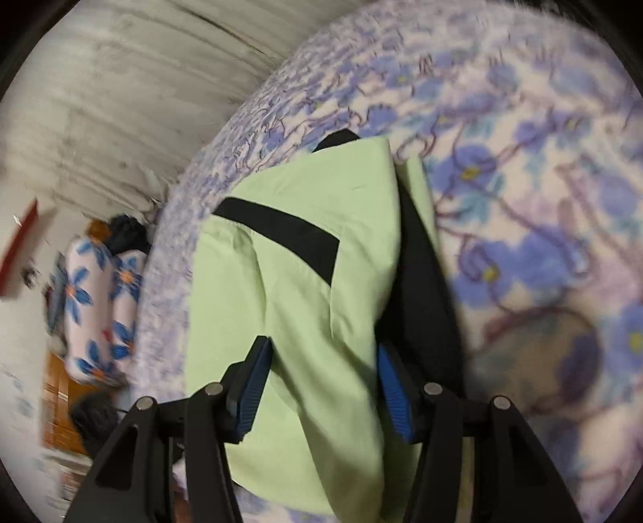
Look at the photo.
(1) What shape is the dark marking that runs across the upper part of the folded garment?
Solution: A long, slanted band
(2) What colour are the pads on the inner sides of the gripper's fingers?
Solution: The pads are blue.
(3) distance camera the green garment located at (297, 281)
Tell me briefly.
Solution: Around 14.9 cm.
(4) Along the viewing direction, how far away is point (506, 120)? Tell me briefly.
Solution: That's 12.3 cm.
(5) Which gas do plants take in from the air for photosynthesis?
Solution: Plants take in carbon dioxide for photosynthesis.
(6) how far away is point (317, 84) from the camera in this shot
Tell me briefly.
Solution: Looks like 36.3 cm.
(7) From the camera's point of view, is point (164, 239) more than 32 cm away? Reply YES or NO.
Solution: YES
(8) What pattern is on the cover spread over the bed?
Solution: A floral pattern
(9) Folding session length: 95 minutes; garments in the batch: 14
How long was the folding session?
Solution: The folding session was 95 minutes long.
